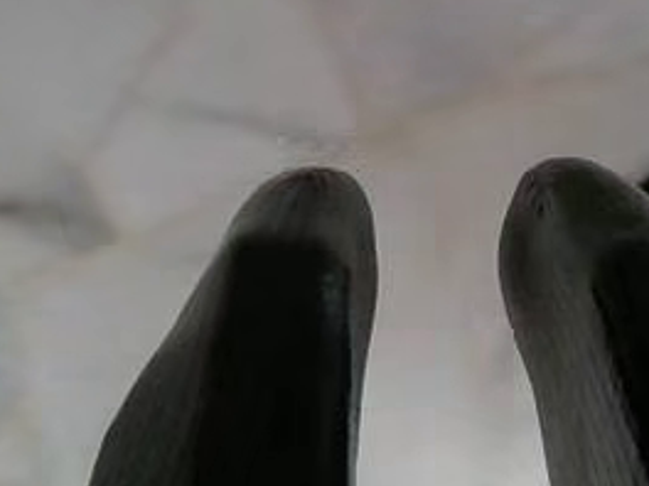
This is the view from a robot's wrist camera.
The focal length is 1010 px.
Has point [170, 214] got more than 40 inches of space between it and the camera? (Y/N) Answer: N.
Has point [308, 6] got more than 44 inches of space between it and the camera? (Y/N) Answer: N.
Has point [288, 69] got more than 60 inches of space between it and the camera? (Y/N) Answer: N.
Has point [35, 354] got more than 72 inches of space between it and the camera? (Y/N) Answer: N.
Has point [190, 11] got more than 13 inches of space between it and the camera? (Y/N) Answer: Y.
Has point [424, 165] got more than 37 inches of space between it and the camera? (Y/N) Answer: N.
